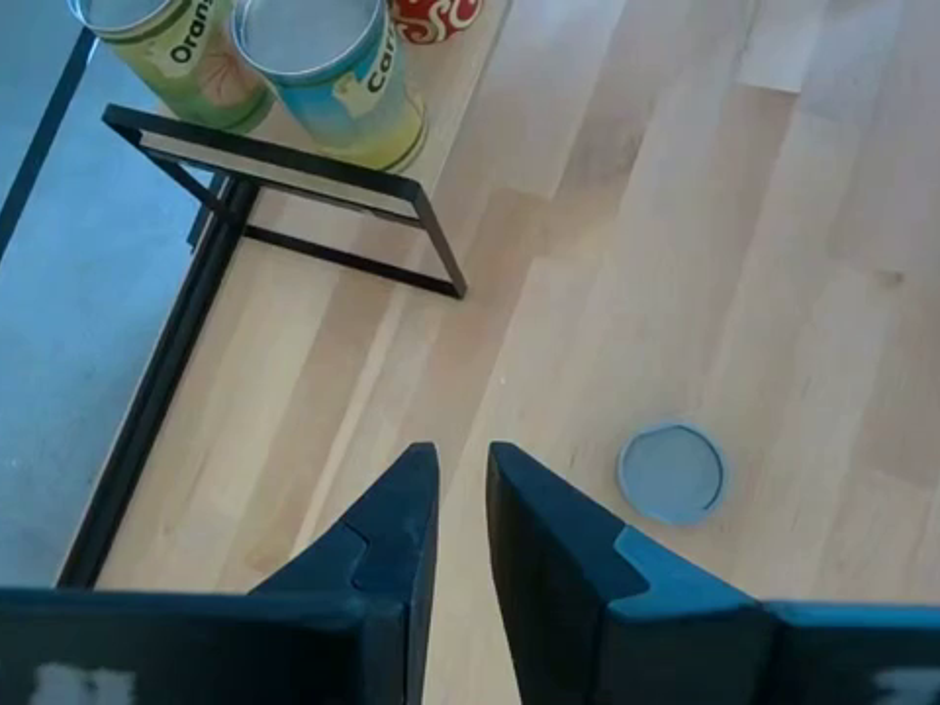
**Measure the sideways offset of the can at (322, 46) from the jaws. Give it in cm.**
4 centimeters to the left.

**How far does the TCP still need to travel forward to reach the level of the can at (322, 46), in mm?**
About 203 millimeters.

